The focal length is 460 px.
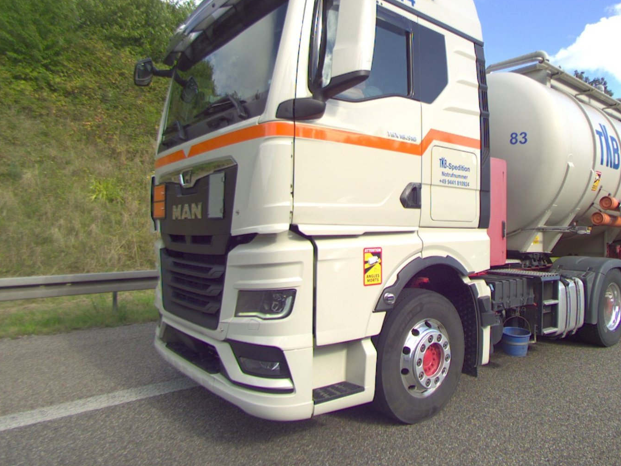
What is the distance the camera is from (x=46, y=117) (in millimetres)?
15983

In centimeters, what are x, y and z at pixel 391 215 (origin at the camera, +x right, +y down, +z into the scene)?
(58, -12, 323)

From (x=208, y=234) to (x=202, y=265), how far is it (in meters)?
0.29

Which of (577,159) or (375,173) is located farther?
(577,159)

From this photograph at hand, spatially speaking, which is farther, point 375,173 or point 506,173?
point 506,173

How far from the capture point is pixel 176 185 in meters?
4.16

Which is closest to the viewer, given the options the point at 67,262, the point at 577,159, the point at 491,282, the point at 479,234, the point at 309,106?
the point at 309,106

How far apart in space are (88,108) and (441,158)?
16988 mm

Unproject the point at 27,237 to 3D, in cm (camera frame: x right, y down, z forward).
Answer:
(-617, 9, 1077)

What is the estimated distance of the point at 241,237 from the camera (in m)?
2.98

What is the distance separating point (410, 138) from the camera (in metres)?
3.31

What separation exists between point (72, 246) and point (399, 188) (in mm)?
10001

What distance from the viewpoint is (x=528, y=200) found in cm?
527

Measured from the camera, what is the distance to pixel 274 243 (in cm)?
293

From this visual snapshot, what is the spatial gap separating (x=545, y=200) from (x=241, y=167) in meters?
3.89

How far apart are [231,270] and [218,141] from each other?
0.93 metres

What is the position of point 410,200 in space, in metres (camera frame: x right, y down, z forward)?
(0.73, -0.23, 3.29)

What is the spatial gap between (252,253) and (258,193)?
1.25ft

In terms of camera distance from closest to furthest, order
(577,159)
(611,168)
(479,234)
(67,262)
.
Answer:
(479,234)
(577,159)
(611,168)
(67,262)

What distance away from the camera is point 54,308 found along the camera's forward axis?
9213 mm

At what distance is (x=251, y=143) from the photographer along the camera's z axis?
307 cm

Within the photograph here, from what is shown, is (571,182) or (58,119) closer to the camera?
(571,182)

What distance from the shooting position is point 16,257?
34.0 feet
